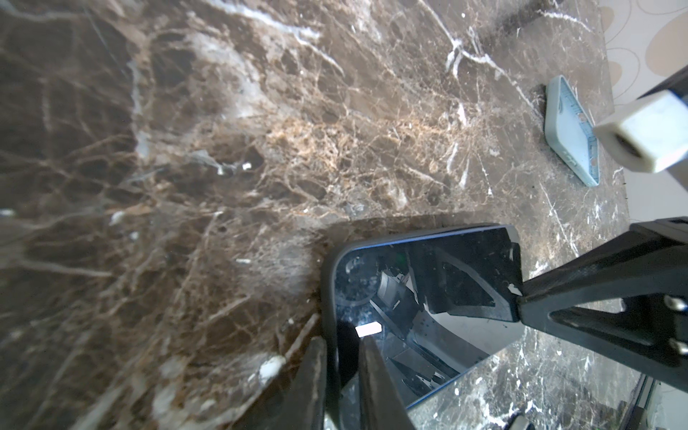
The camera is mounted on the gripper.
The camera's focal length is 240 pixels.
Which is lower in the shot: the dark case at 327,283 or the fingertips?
The fingertips.
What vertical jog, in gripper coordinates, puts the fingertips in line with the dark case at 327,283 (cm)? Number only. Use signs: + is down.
-2.2
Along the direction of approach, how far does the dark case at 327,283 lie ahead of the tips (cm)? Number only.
1.3
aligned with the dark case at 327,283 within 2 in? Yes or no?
Yes.
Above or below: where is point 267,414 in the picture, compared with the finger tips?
Below.
